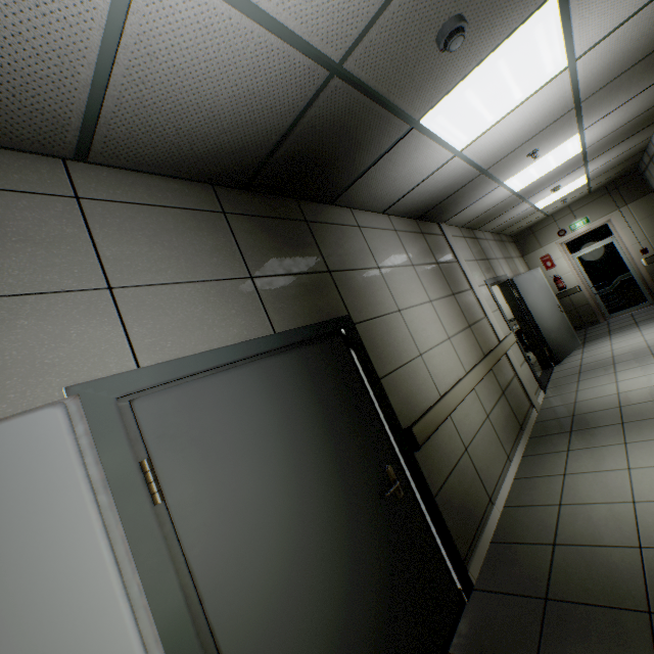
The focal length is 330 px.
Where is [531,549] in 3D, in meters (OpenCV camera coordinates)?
(1.55, 1.68, 2.47)

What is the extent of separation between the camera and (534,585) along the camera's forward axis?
2172 millimetres

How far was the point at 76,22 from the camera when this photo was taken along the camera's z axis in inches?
44.6

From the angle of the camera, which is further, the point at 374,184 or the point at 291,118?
the point at 374,184

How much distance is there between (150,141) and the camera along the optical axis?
1690 mm

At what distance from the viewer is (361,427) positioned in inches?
88.5

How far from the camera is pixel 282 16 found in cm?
140

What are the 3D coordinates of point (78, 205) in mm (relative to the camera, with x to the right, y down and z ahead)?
(-1185, -577, 1558)

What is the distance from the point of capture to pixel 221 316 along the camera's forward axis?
1854 mm

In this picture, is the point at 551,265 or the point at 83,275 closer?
the point at 83,275

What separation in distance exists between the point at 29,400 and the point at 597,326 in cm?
1129

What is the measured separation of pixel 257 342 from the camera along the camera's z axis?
1.92 metres

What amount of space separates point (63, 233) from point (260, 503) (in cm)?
154

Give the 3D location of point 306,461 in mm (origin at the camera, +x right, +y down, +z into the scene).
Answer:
(-118, 757, 1842)

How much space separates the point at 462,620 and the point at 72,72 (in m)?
3.58

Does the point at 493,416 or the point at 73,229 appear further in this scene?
the point at 493,416

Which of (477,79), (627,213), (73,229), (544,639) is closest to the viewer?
(73,229)

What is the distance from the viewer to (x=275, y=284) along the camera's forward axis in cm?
225

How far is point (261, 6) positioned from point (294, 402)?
186cm

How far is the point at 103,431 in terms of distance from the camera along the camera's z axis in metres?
1.26

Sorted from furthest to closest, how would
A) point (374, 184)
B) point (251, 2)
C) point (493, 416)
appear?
point (493, 416), point (374, 184), point (251, 2)

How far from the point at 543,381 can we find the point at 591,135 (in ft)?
13.3

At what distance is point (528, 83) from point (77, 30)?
3063 mm
